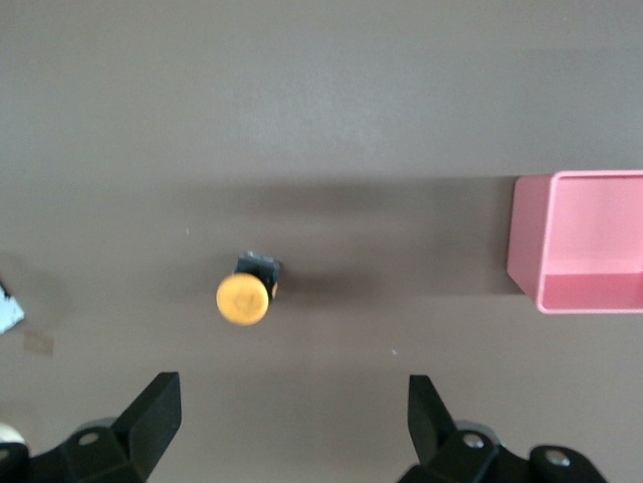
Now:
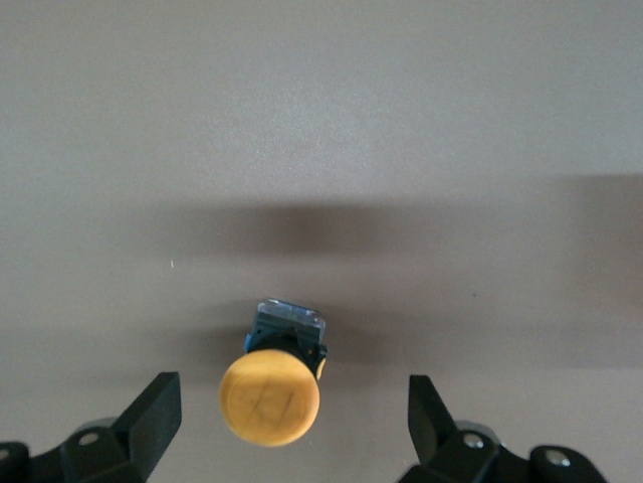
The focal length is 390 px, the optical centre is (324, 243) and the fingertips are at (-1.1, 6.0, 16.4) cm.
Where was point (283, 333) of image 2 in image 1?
[252, 270]
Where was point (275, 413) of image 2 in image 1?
[245, 305]
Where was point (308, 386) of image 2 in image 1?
[262, 292]
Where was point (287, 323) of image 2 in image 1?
[256, 265]
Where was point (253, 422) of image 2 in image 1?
[234, 310]
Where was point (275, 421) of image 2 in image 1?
[245, 310]
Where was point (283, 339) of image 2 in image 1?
[251, 272]
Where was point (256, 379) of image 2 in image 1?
[235, 288]
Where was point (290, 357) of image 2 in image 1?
[252, 278]
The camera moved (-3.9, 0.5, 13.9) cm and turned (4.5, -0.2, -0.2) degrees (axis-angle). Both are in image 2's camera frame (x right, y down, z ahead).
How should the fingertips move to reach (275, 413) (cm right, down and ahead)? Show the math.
In image 1: (245, 305)
Lens distortion: small
Without the rotation = (245, 305) rotated by (-4.5, 0.2, 0.2) degrees = (245, 337)
Parallax in y = 337 - 413 = -76 px
Pixels from centre = 337 - 243 = 94 px
Depth = (focal length * move down - pixels from centre * move ahead) / parallax = (390 * 0.5 - 94 * 13.9) / (-76) = (195 - 1306.6) / (-76) = -1111.6 / (-76) = 14.6 cm
Right of the camera = (x - centre x) * depth / focal length = (275 - 324) * 14.6 / 390 = -1.8 cm
Down from the camera = (y - centre y) * depth / focal length = (413 - 243) * 14.6 / 390 = 6.4 cm
Offset = (right, down, depth) - fingertips = (-1.8, 6.4, 14.6) - (-1.1, 6.0, 16.4) = (-0.7, 0.4, -1.8) cm
Between the fingers? yes
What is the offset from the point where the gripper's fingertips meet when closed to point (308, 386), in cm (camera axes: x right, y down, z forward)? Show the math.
In image 1: (262, 292)
Lens distortion: small
Without the rotation = (262, 292) rotated by (-4.5, 0.2, 0.2) degrees = (262, 323)
Parallax in y = 323 - 386 = -63 px
Pixels from centre = 323 - 243 = 80 px
Depth = (focal length * move down - pixels from centre * move ahead) / parallax = (390 * 0.5 - 80 * 13.9) / (-63) = (195 - 1112) / (-63) = -917 / (-63) = 14.6 cm
Right of the camera = (x - centre x) * depth / focal length = (308 - 324) * 14.6 / 390 = -0.6 cm
Down from the camera = (y - centre y) * depth / focal length = (386 - 243) * 14.6 / 390 = 5.4 cm
Offset = (right, down, depth) - fingertips = (-0.6, 5.4, 14.6) - (-1.1, 6.0, 16.4) = (0.5, -0.6, -1.8) cm
Between the fingers? yes
